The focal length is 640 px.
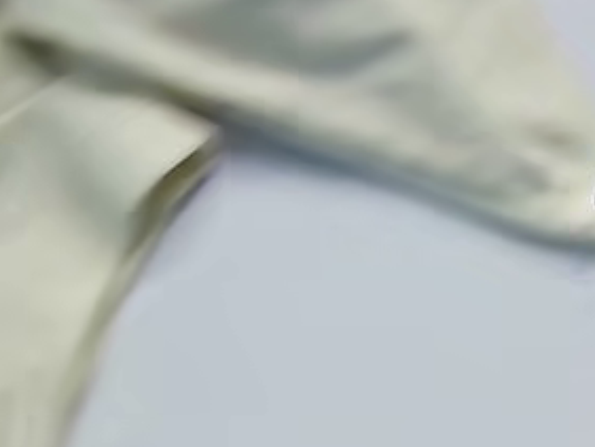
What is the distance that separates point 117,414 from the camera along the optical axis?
0.154 meters

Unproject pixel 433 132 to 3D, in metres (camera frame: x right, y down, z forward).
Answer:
(0.044, -0.030, 0.207)

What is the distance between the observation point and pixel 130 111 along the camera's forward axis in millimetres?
165

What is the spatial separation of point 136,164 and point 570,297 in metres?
0.146

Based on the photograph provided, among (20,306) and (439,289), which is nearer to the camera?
(20,306)

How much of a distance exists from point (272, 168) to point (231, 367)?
0.055 m

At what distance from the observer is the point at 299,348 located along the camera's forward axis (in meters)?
0.176

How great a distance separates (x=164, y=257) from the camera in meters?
0.166

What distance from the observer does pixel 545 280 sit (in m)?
0.213

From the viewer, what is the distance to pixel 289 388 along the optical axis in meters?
0.172

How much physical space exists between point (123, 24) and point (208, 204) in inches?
2.14

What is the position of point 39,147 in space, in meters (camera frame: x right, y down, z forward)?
(-0.063, -0.019, 0.156)

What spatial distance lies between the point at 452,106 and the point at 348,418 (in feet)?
0.341

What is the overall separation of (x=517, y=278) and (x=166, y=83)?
0.410 ft

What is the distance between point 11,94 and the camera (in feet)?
0.515

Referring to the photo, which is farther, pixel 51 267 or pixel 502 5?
pixel 502 5

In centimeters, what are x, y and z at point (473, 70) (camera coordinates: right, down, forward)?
(6.2, -5.3, 22.0)

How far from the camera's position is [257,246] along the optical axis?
0.579 ft

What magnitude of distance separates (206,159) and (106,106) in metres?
0.030

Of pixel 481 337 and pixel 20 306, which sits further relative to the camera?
pixel 481 337

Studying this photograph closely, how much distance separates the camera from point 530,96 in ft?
0.749
